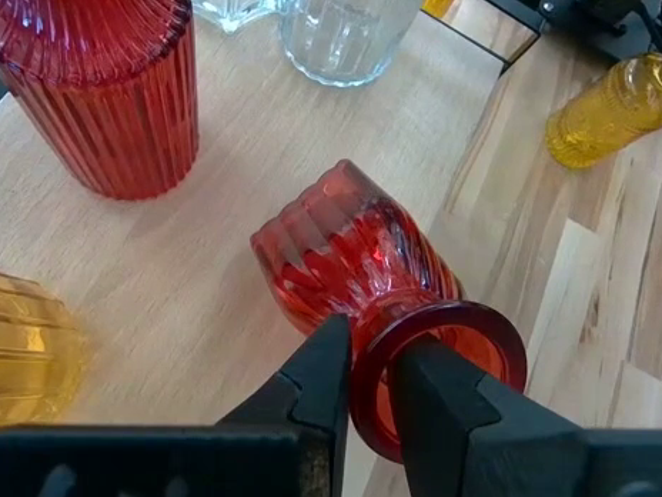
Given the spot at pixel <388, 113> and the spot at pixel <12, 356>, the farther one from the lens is the spot at pixel <388, 113>.
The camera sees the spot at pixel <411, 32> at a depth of 26.0 cm.
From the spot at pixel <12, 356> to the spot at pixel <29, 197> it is 9.1 cm.
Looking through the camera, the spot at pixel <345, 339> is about 8.9 cm away.
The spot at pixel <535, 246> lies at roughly 41.7 cm from the camera.
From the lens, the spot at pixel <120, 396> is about 18.0 cm away.
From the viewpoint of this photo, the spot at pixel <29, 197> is 19.1 cm away.
